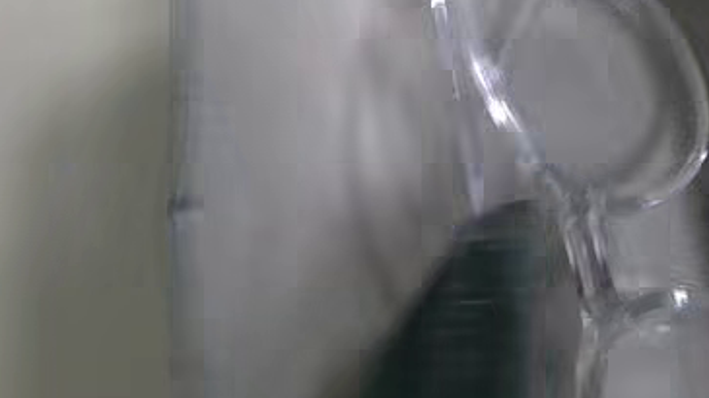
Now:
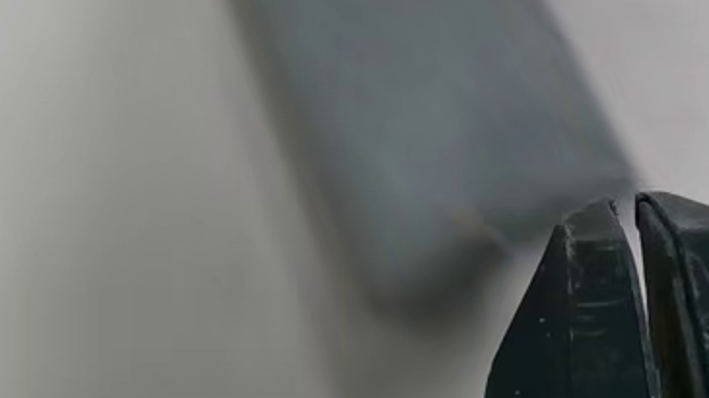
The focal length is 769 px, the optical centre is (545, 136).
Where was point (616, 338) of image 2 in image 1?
on the gripper
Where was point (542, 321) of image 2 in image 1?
on the gripper
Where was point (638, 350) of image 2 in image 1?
on the gripper
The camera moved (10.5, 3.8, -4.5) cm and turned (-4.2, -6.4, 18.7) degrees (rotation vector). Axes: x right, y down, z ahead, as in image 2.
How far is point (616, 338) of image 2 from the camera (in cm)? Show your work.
Match in image 1: it moves with the camera, so can't triangulate
Estimated depth ~ 6.8 cm
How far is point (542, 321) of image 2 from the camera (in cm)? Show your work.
Match in image 1: it moves with the camera, so can't triangulate
Estimated depth ~ 7.1 cm
